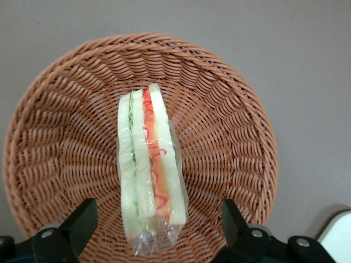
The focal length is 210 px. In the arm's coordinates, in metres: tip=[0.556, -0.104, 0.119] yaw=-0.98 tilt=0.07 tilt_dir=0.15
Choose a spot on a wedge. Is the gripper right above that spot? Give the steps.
Wedge: pixel (148, 169)
Going straight down, the gripper lands at: (161, 202)
Error right in the picture ~ -0.009 m
Error up in the picture ~ 0.023 m
Picture right, in the arm's axes = (cos(yaw), sin(yaw)) = (cos(-0.98), sin(-0.98)) = (0.557, -0.830)
Picture up, in the arm's axes = (-sin(yaw), cos(yaw)) = (0.830, 0.557)
Move = error right * picture right + error up * picture up = -0.009 * (0.557, -0.830) + 0.023 * (0.830, 0.557) = (0.014, 0.020) m
Goal = tip + move = (0.556, -0.104) + (0.014, 0.020) = (0.570, -0.084) m
Distance to move = sqrt(0.014**2 + 0.020**2) = 0.024 m
Lined up (within 0.02 m)? 0.024 >= 0.02, so no
